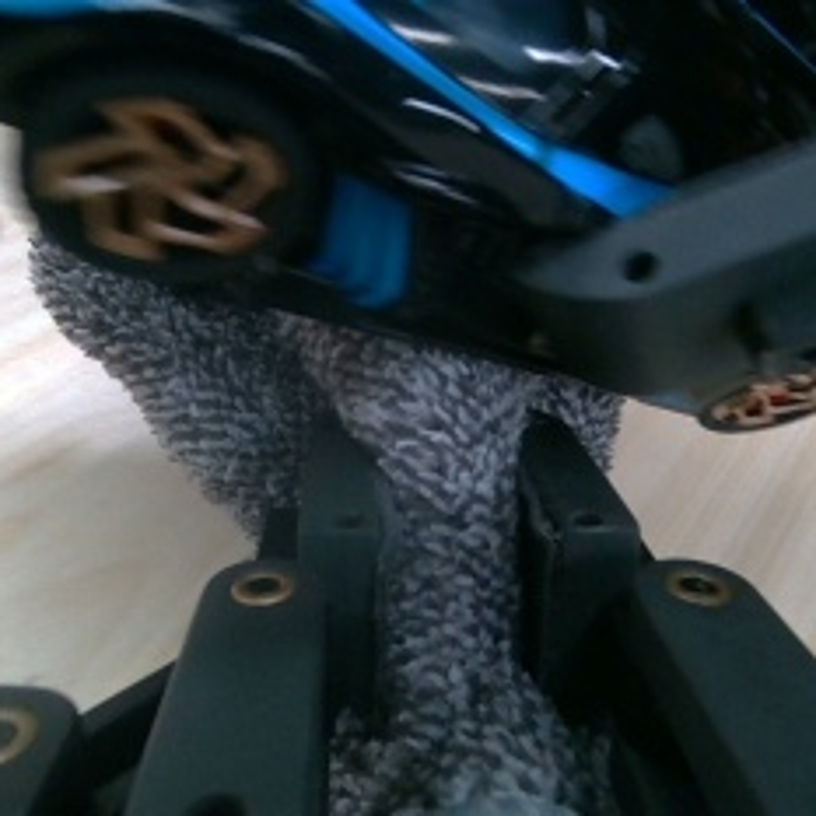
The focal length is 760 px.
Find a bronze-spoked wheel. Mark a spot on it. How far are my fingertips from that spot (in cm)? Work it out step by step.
Where the fingertips would meet: pixel (426, 471), depth ≈ 11.4 cm
Bronze-spoked wheel: pixel (166, 166), depth ≈ 5.1 cm
Ahead = object depth - fingertip depth = 5.1 - 11.4 = -6.3 cm
Right of the fingertips ≈ -2.3 cm
Down from the fingertips ≈ -2.4 cm
Distance = √(ahead² + right² + down²) = √((-6.3)² + (-2.3)² + (-2.4)²) = 7.1 cm
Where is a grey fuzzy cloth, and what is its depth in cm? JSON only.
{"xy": [232, 376], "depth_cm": 9.9}
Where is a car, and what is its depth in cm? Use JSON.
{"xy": [320, 159], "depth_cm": 5.5}
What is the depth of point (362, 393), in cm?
8.8
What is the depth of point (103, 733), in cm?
6.6
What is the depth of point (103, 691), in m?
0.140
